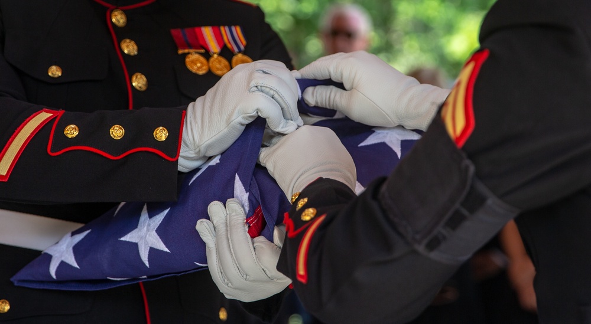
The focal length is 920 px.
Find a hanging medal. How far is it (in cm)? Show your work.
Location: (214, 48)
Edge pixels: (205, 26), (223, 74)
Span in the image = sqrt((223 - 205)^2 + (74 - 26)^2) = 51 px
True span: about 8.1 cm
Depth = focal length * true span / span in the image = 920 * 8.1 / 51 = 146.1 cm
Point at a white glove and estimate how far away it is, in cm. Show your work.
Location: (372, 91)
Edge pixels: (294, 73), (437, 108)
Span in the image = sqrt((437 - 294)^2 + (108 - 73)^2) = 147 px
True span: about 18.0 cm
Depth = focal length * true span / span in the image = 920 * 18.0 / 147 = 112.7 cm
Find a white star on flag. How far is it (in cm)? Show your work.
Location: (390, 137)
Edge pixels: (359, 144), (420, 136)
Span in the image = sqrt((420 - 359)^2 + (144 - 136)^2) = 62 px
True span: about 8.0 cm
Depth = focal length * true span / span in the image = 920 * 8.0 / 62 = 118.7 cm
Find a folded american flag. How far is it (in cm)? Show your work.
Location: (174, 222)
Edge pixels: (17, 284), (410, 130)
Span in the image = sqrt((410 - 17)^2 + (284 - 130)^2) = 422 px
True span: about 52.8 cm
Depth = focal length * true span / span in the image = 920 * 52.8 / 422 = 115.1 cm
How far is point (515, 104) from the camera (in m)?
0.800
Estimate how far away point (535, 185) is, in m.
0.812
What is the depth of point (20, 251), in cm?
125.4
